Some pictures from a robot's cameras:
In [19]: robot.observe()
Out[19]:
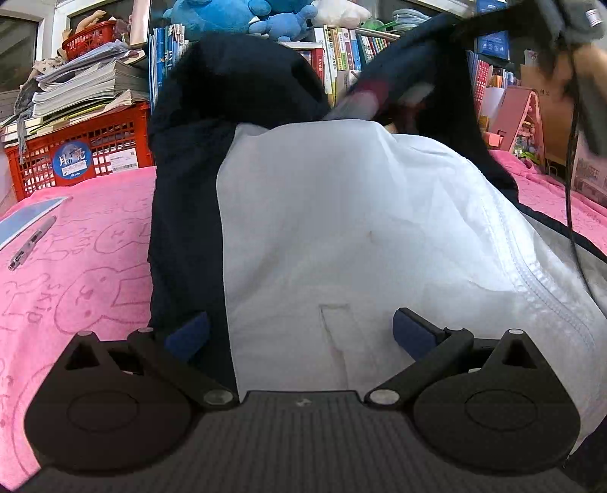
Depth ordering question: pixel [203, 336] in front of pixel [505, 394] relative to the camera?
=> No.
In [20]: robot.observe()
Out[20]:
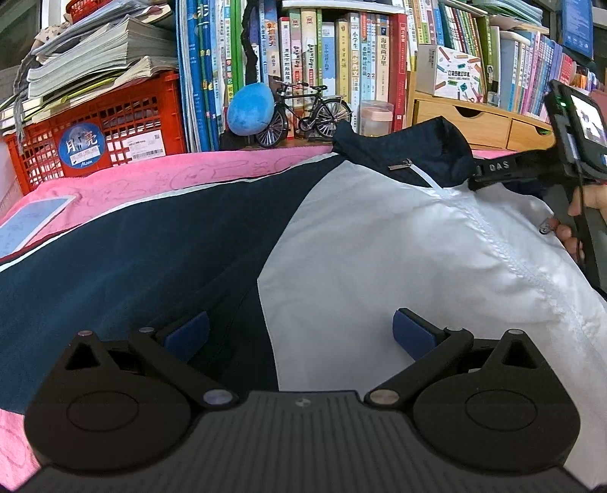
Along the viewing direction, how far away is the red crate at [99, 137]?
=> The camera is 32.5 cm from the red crate at [99, 137].
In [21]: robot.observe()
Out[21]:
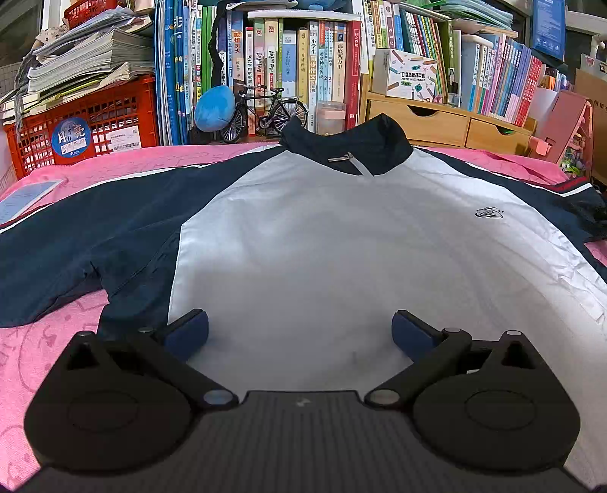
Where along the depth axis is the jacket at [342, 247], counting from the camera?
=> It's roughly 18.4 cm from the lens.
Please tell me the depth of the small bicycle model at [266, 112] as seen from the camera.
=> The camera is 45.6 cm from the small bicycle model at [266, 112].
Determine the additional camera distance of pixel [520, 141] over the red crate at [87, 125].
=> By about 13.9 cm.
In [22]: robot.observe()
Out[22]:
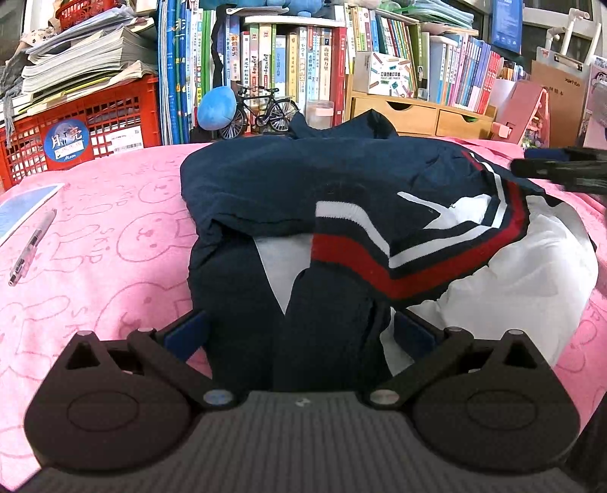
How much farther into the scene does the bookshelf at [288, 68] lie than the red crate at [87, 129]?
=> The bookshelf at [288, 68] is farther by 12.9 cm.
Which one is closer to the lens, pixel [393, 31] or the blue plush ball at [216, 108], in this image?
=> I'd say the blue plush ball at [216, 108].
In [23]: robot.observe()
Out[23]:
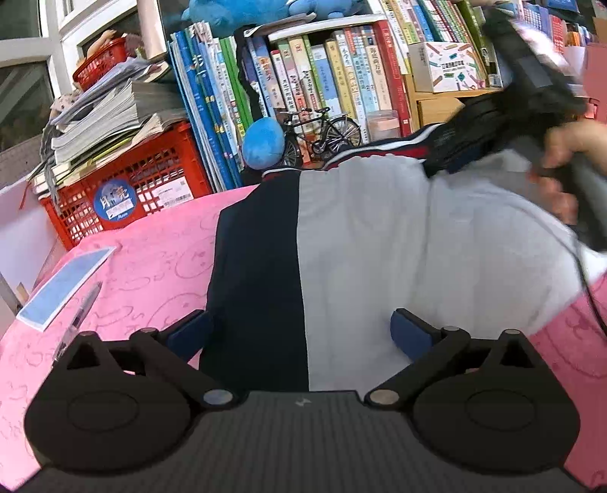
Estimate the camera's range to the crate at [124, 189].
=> I'd say 40.7 cm.
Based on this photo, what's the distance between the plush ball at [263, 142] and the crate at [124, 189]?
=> About 25.3 cm apart.
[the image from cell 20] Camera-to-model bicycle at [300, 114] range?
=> Approximately 41.0 cm.
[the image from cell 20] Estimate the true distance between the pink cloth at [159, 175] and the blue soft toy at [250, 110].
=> It's about 14.6 cm.
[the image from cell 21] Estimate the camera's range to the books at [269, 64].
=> The books at [269, 64] sit about 41.1 cm away.
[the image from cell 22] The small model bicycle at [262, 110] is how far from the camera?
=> 48.4 cm, roughly.
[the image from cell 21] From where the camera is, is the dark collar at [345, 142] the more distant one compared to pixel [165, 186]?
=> Yes.
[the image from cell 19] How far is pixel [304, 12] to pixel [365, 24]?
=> Roughly 21.0 cm.
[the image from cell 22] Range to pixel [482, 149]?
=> 54.8 cm.
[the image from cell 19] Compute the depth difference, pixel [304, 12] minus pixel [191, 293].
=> Depth difference is 30.5 cm.
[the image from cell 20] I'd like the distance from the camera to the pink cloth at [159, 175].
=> About 32.6 cm.
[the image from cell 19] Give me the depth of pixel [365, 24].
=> Pixel [365, 24] sits about 54.8 cm away.
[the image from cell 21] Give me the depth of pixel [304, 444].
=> 4.5 cm or so.
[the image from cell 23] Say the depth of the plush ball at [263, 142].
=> Approximately 38.1 cm.
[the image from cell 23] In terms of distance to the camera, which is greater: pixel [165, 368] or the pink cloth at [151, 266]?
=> The pink cloth at [151, 266], I'd say.
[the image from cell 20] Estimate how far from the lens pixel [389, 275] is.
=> Close to 16.1 cm.
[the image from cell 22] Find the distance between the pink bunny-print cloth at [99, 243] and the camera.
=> Around 20.0 cm.
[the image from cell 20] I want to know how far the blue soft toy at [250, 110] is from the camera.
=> Maybe 34.0 cm.
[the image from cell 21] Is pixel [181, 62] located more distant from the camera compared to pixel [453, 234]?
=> Yes.
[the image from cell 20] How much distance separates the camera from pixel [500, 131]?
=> Roughly 42.0 cm from the viewpoint.
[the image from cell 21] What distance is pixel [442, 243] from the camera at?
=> 19.9 cm, roughly.
